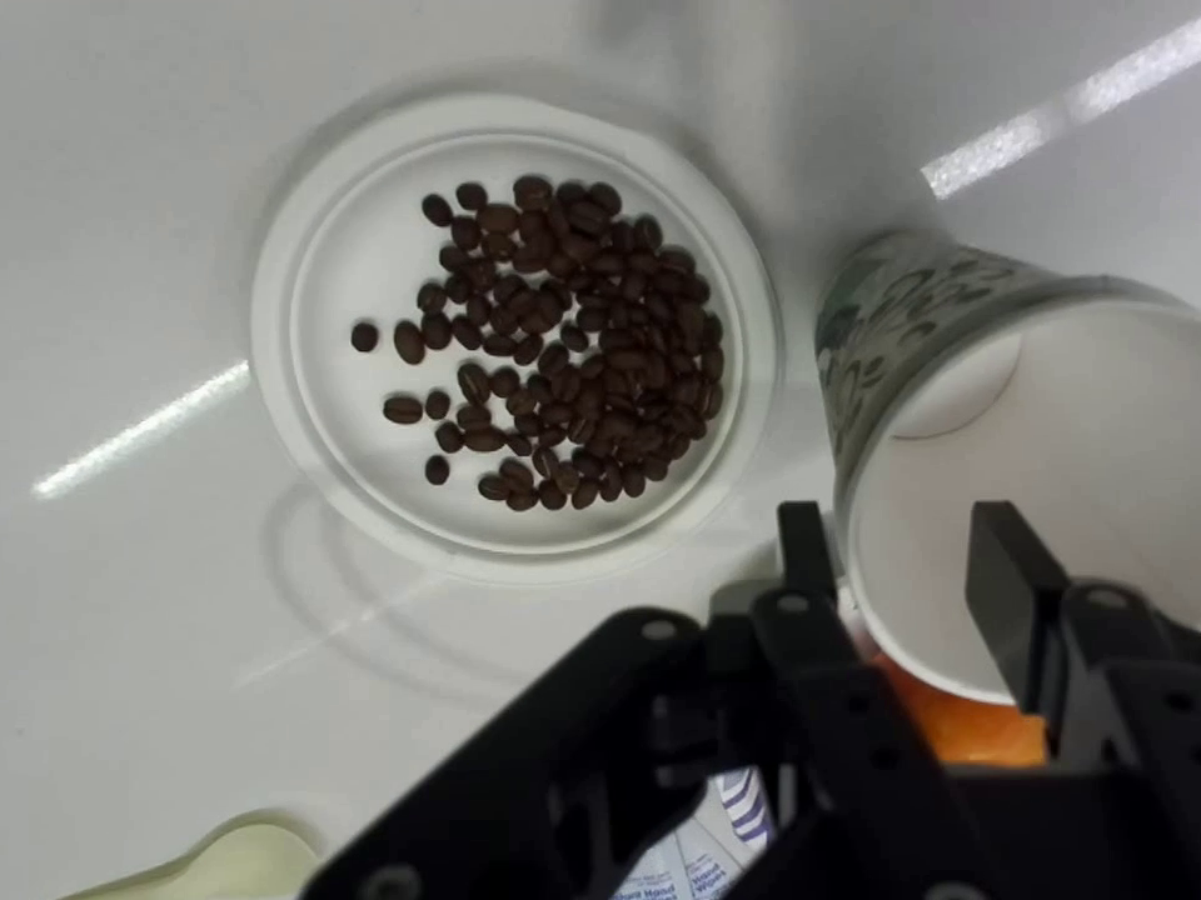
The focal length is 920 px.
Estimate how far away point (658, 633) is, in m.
0.118
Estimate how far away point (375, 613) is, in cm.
31.6
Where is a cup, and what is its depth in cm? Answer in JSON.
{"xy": [1037, 389], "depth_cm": 25.7}
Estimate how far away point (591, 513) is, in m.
0.301
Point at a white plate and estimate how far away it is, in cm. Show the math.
Pixel: (354, 241)
Edge pixels: (259, 260), (765, 424)
Size in the image = √((765 - 259)² + (424 - 260)²) = 532 px
Actual size ≈ 14.9 cm
Depth = focal length · actual size / size in the image = 920 · 14.9 / 532 = 25.8 cm
